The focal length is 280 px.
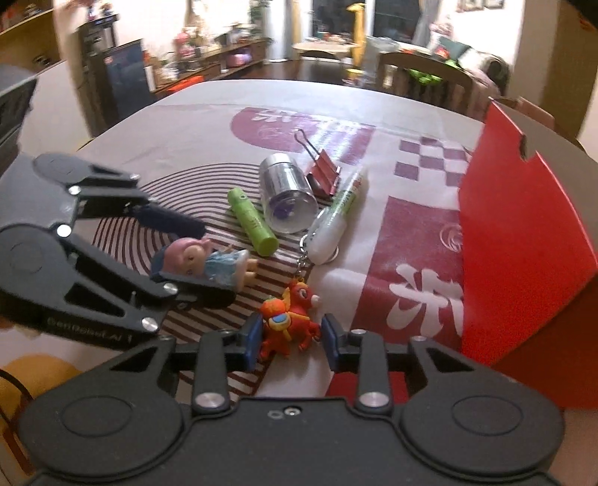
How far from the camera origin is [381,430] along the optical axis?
4.7cm

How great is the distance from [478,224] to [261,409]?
0.195m

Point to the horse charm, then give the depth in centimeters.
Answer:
[290,322], 14.4 centimeters

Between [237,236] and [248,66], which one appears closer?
[237,236]

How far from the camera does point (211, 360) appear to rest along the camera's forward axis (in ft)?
0.243

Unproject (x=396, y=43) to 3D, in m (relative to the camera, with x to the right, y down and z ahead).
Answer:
(0.891, -1.850, 1.767)

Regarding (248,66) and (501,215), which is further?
(248,66)

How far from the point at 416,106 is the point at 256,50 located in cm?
404.5

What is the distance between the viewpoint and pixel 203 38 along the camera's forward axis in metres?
2.409

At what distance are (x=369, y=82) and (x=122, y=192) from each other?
98.76 inches

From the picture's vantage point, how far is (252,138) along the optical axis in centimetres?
33.6

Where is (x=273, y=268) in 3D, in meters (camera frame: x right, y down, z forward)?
(-0.014, 0.008, 0.191)

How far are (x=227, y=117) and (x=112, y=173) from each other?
281mm

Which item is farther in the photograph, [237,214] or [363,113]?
[363,113]

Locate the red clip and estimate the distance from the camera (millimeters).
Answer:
(323, 175), 248 millimeters

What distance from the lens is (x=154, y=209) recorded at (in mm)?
171

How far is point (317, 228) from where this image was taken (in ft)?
0.699

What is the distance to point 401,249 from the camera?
0.209 metres

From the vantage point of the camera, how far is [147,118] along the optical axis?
0.429 metres

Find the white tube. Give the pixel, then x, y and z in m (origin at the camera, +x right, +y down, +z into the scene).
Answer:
(333, 228), at (0.029, -0.021, 0.202)
